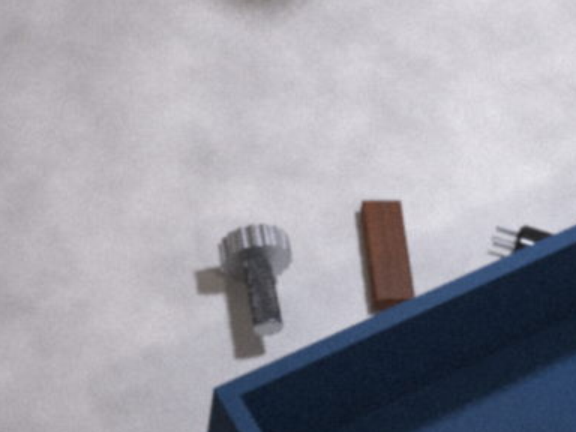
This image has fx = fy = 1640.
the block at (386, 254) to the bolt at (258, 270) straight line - 96 mm.
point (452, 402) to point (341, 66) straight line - 288 mm.
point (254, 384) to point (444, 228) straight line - 271 mm.
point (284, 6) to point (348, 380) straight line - 367 mm.
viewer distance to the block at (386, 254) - 1120 mm.
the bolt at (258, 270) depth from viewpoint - 1080 mm.
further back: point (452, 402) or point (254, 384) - Point (452, 402).
